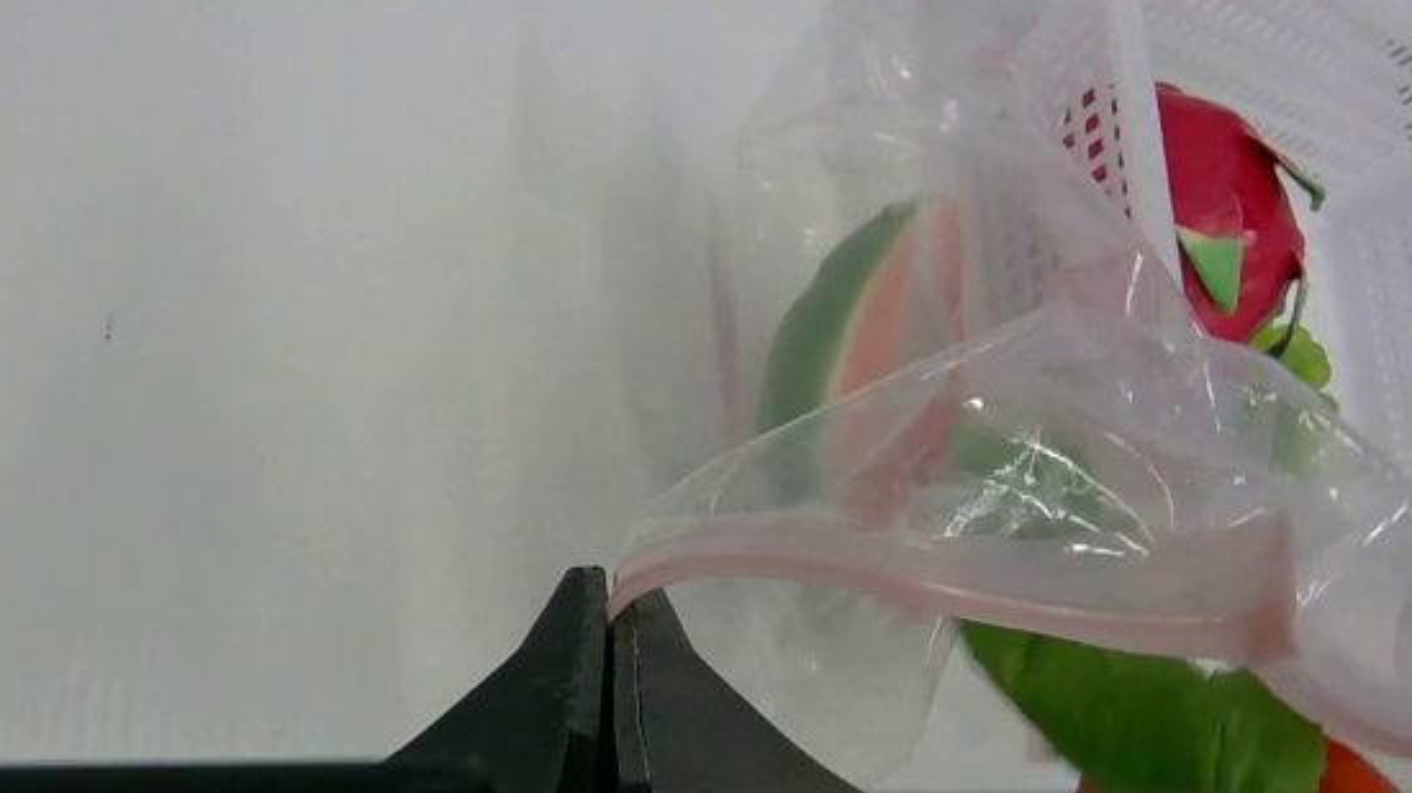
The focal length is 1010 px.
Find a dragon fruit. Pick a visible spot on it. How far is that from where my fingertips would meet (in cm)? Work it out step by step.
Where the fingertips would meet: at (610, 595), depth ≈ 14.9 cm
Dragon fruit: at (1233, 214), depth ≈ 36.1 cm
Ahead = object depth − fingertip depth = 36.1 − 14.9 = 21.2 cm
Right of the fingertips ≈ 22.8 cm
Down from the fingertips ≈ -11.1 cm
Straight-line distance = √(ahead² + right² + down²) = √(21.2² + 22.8² + (-11.1)²) = 33.1 cm
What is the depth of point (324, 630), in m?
0.281
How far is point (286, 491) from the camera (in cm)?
28.4
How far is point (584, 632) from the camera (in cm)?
11.4
